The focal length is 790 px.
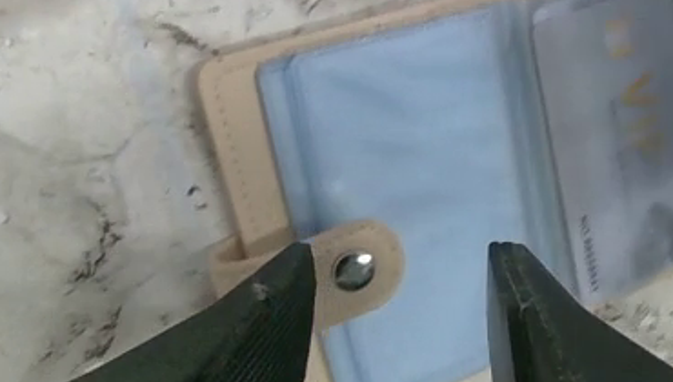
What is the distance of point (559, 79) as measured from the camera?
21.5cm

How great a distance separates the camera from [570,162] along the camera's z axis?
0.729 ft

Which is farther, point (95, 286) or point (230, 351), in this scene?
point (95, 286)

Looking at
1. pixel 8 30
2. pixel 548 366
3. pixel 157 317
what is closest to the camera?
pixel 548 366

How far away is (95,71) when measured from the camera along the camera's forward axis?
0.565 ft

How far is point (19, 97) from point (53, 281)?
1.58 inches

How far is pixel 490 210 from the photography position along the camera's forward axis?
0.22 metres

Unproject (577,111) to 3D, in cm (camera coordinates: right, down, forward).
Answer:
(7.0, -2.3, 22.0)

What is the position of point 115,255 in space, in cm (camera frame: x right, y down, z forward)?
(-4.8, 1.4, 18.3)

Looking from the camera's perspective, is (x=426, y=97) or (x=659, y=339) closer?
(x=426, y=97)

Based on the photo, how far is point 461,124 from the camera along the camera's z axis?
0.678ft

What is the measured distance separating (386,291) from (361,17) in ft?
0.23

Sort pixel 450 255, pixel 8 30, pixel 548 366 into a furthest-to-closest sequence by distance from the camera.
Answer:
pixel 450 255 > pixel 8 30 > pixel 548 366

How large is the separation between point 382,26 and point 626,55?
79 millimetres

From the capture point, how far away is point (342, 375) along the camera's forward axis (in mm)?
208

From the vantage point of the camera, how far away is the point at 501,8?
0.20m

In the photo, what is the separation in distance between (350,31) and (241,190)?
0.05m

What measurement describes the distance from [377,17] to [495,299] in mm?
92

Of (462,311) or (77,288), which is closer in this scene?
(77,288)

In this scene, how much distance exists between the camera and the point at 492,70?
0.677 ft

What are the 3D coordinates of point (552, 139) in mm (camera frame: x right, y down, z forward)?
(62, -15, 219)

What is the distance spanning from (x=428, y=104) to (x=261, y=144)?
0.04 m

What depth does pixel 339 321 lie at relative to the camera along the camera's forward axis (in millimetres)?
201
